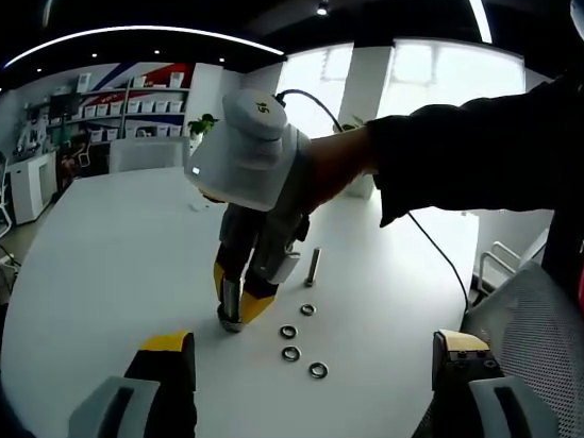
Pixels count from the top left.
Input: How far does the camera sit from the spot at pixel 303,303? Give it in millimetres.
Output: 289
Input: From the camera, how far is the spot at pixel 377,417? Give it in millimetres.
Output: 137
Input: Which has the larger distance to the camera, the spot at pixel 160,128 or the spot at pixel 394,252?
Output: spot at pixel 160,128
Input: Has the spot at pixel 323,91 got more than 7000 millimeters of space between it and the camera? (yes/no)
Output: no
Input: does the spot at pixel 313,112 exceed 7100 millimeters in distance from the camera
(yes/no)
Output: no
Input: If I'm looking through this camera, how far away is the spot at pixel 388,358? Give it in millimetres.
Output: 210
